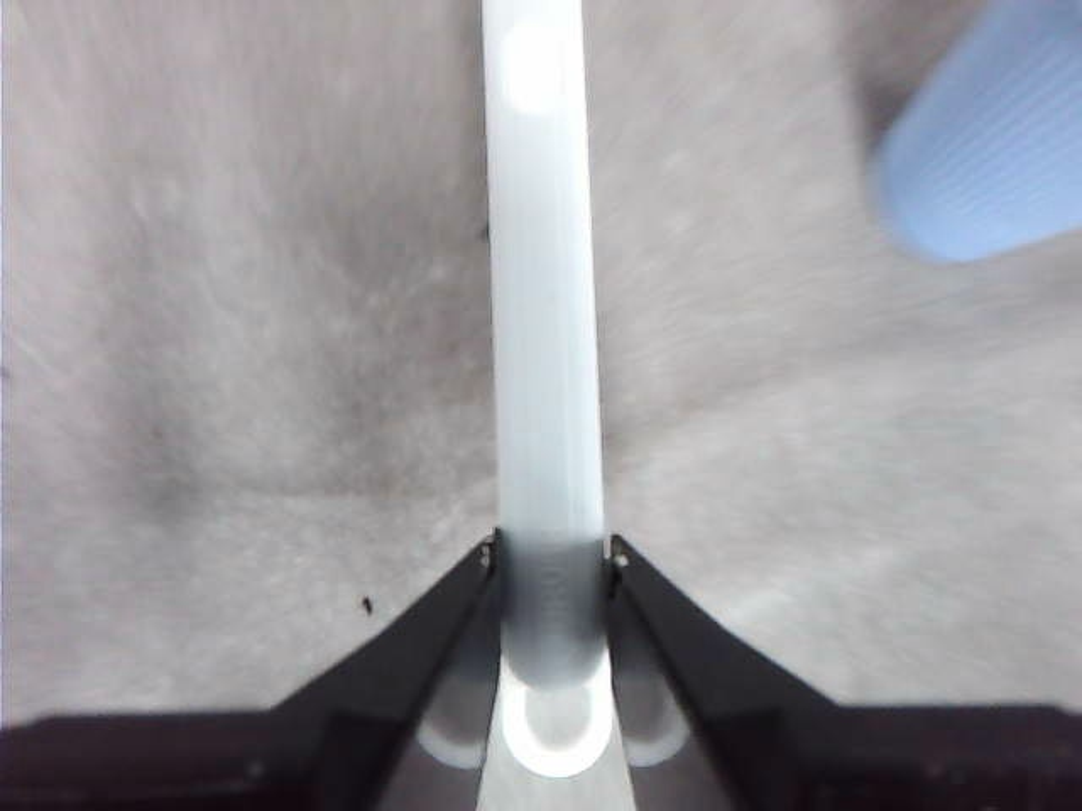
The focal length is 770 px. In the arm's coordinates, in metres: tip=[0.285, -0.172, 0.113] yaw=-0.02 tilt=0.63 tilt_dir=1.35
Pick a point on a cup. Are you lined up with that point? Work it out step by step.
Cup: pixel (988, 144)
Going straight down, the gripper lands at: (553, 561)
Offset right in the picture ≈ 0.126 m
Offset up in the picture ≈ 0.114 m
Picture right, in the arm's axes = (cos(yaw), sin(yaw)) = (cos(-0.02), sin(-0.02)) = (1.000, -0.020)
Picture up, in the arm's axes = (-sin(yaw), cos(yaw)) = (0.020, 1.000)
Move = offset right × picture right + offset up × picture up = 0.126 × (1.000, -0.020) + 0.114 × (0.020, 1.000) = (0.128, 0.111) m
Goal = tip + move = (0.285, -0.172) + (0.128, 0.111) = (0.413, -0.061) m
Length of the move = √(0.128² + 0.111²) = 0.169 m
Lined up (within 0.02 m)? 0.169 ≥ 0.02, so no
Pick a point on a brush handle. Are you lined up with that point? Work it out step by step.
Brush handle: pixel (545, 337)
Going straight down, the gripper lands at: (553, 561)
Offset right in the picture ≈ -0.004 m
Offset up in the picture ≈ 0.034 m
Picture right, in the arm's axes = (cos(yaw), sin(yaw)) = (cos(-0.02), sin(-0.02)) = (1.000, -0.020)
Picture up, in the arm's axes = (-sin(yaw), cos(yaw)) = (0.020, 1.000)
Move = offset right × picture right + offset up × picture up = -0.004 × (1.000, -0.020) + 0.034 × (0.020, 1.000) = (-0.003, 0.034) m
Goal = tip + move = (0.285, -0.172) + (-0.003, 0.034) = (0.282, -0.138) m
Length of the move = √((-0.003)² + 0.034²) = 0.034 m
Lined up (within 0.02 m)? 0.034 ≥ 0.02, so no
